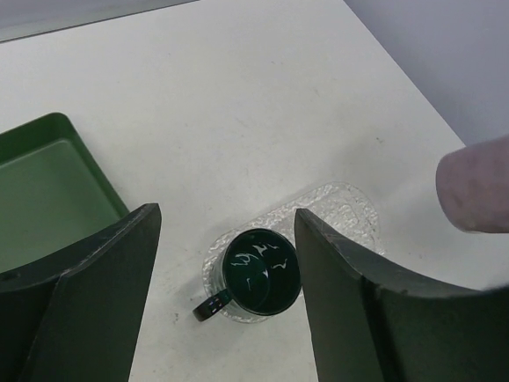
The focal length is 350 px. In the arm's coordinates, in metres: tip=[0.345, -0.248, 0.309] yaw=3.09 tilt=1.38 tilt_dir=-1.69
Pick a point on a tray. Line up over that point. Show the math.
Tray: pixel (34, 193)
Where the gripper would land: (157, 302)
Offset right in the picture ≈ -0.155 m
Offset up in the picture ≈ 0.111 m
Picture right, in the arm's axes = (cos(yaw), sin(yaw)) = (cos(3.09), sin(3.09)) = (-0.999, 0.052)
Picture up, in the arm's axes = (-sin(yaw), cos(yaw)) = (-0.052, -0.999)
Move = offset right × picture right + offset up × picture up = -0.155 × (-0.999, 0.052) + 0.111 × (-0.052, -0.999) = (0.149, -0.119) m
Target = tip + move = (0.345, -0.248) + (0.149, -0.119) = (0.494, -0.367) m
Length of the move = √(0.149² + (-0.119)²) = 0.191 m
Lined up already (within 0.02 m)? 0.191 ≥ 0.02, so no
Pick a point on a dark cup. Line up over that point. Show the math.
Dark cup: pixel (255, 280)
Where the gripper would land: (157, 302)
Offset right in the picture ≈ 0.116 m
Offset up in the picture ≈ 0.030 m
Picture right, in the arm's axes = (cos(yaw), sin(yaw)) = (cos(3.09), sin(3.09)) = (-0.999, 0.052)
Picture up, in the arm's axes = (-sin(yaw), cos(yaw)) = (-0.052, -0.999)
Move = offset right × picture right + offset up × picture up = 0.116 × (-0.999, 0.052) + 0.030 × (-0.052, -0.999) = (-0.117, -0.024) m
Target = tip + move = (0.345, -0.248) + (-0.117, -0.024) = (0.228, -0.272) m
Length of the move = √((-0.117)² + (-0.024)²) = 0.119 m
Lined up already (within 0.02 m)? 0.119 ≥ 0.02, so no
